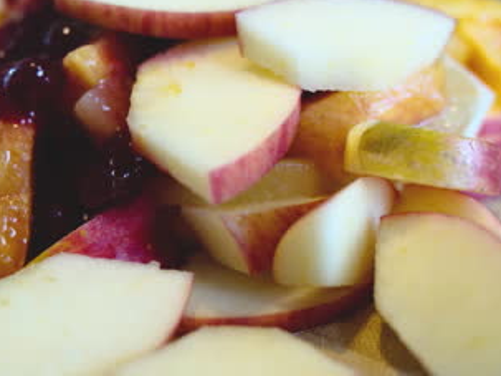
- Distance of the cut fruit piece near 343,40 from the lens? Spell it out.
- Twenty centimetres
